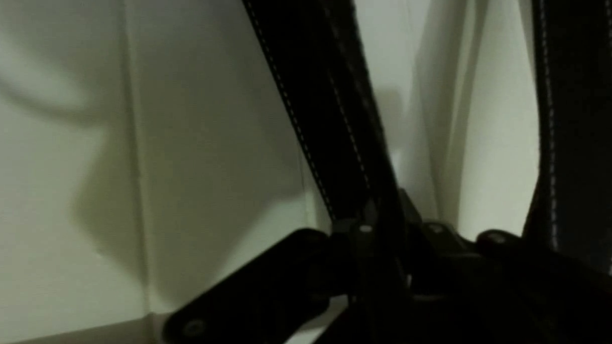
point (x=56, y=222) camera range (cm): 16.8
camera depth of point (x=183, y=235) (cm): 18.6
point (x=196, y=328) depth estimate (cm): 8.3
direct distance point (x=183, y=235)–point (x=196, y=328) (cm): 11.0
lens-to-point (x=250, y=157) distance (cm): 19.9
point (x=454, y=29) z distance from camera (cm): 22.5
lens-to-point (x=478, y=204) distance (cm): 22.4
